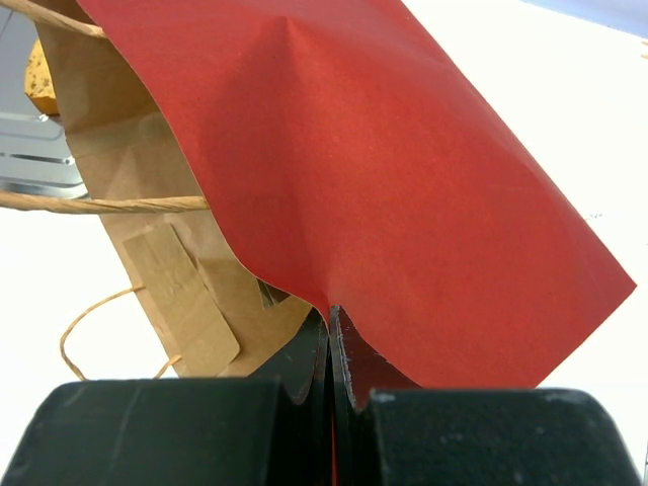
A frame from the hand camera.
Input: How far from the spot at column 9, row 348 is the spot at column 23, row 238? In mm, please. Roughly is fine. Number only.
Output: 101
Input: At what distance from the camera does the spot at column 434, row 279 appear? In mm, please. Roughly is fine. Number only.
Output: 168
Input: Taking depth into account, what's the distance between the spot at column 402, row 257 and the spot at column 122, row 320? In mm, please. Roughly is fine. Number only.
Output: 289
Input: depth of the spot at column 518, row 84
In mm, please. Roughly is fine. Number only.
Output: 431
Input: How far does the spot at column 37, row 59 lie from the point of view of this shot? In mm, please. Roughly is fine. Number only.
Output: 397
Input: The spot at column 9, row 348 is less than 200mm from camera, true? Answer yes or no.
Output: no
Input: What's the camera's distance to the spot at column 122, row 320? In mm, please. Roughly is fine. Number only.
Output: 348
